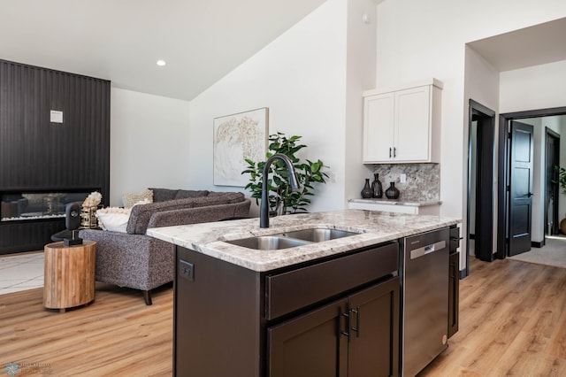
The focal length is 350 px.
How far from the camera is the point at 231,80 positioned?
625 cm

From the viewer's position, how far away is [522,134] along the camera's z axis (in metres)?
5.43

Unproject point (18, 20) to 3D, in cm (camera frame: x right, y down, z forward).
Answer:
(-320, -202, 425)

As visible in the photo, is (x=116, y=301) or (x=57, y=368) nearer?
(x=57, y=368)

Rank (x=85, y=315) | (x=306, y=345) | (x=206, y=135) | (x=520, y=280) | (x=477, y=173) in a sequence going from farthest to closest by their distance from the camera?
(x=206, y=135), (x=477, y=173), (x=520, y=280), (x=85, y=315), (x=306, y=345)

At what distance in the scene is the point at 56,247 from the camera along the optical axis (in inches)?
120

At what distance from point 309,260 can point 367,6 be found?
4505 mm

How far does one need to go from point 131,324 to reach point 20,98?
408 centimetres

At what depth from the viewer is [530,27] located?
376 centimetres

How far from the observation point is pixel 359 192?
4.67 meters

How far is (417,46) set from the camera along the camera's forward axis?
181 inches

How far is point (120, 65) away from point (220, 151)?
211cm

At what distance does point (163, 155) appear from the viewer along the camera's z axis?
6.87 m

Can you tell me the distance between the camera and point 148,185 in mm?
6668

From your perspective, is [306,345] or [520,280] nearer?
[306,345]

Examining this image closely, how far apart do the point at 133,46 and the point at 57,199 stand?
2.60 m

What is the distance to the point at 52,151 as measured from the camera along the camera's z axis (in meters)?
5.27

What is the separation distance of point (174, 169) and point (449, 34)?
207 inches

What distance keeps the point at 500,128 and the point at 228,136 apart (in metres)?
4.29

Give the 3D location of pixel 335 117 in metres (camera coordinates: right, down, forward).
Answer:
(0.68, -0.91, 4.53)

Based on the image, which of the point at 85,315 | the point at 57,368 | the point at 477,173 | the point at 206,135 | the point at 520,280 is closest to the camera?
the point at 57,368

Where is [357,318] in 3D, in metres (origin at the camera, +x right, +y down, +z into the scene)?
(0.34, 0.58, 1.58)
